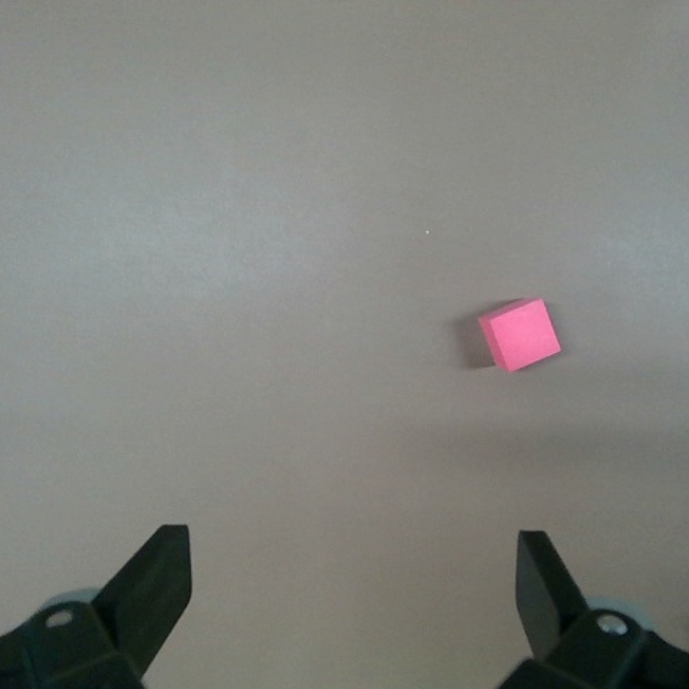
For a straight-on approach to the pink cube located at <520, 335>, what lateral and vertical repositioning does the gripper need first in mm?

right 145, then up 42

How far forward, along the gripper's axis, is the pink cube located at <520, 335> from the tips of the jaws in mm?

417

